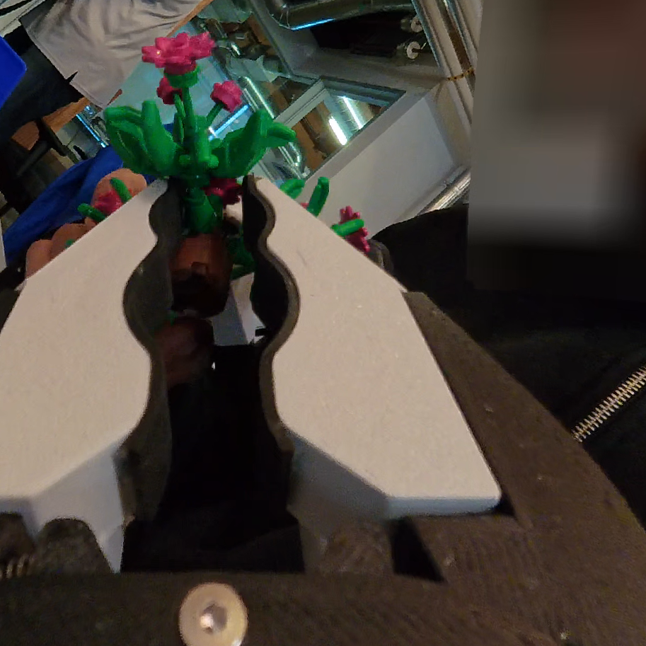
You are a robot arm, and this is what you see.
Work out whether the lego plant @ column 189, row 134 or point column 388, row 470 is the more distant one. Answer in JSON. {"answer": "lego plant @ column 189, row 134"}
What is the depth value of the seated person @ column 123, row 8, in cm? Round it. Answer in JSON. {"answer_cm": 157}
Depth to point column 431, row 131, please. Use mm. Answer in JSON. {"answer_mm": 3347}
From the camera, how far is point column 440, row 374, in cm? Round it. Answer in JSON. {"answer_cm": 9}
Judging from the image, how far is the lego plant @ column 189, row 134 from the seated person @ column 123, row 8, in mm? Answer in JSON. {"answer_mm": 1829}
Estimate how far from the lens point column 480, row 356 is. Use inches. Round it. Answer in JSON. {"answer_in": 4}
